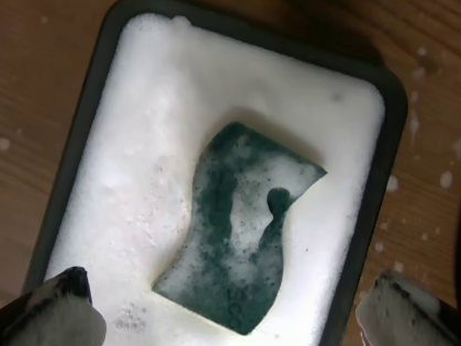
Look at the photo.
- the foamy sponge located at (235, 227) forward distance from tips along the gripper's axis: 10.4 cm
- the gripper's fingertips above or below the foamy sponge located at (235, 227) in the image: below
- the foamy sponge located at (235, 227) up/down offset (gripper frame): down: 5.7 cm
